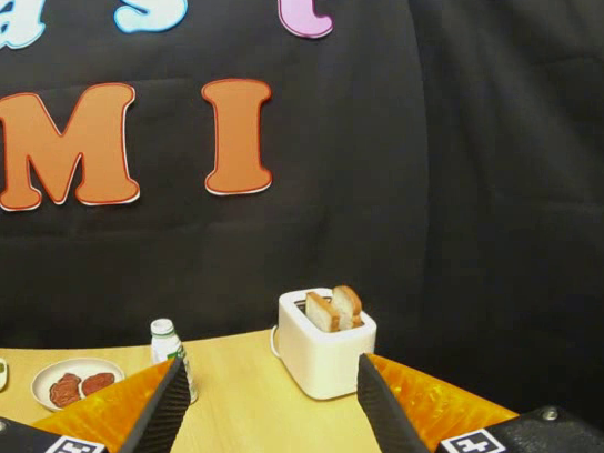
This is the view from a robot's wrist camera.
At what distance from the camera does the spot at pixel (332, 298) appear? roughly 0.592 metres
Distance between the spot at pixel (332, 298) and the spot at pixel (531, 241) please roughly 0.505 metres
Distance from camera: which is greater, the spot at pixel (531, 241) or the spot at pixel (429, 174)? the spot at pixel (429, 174)
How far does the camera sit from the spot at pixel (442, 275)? roughly 0.954 metres
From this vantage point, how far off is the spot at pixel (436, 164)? roughly 0.949 metres
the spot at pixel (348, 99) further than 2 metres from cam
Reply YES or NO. NO
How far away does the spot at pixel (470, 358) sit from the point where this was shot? roughly 0.850 metres
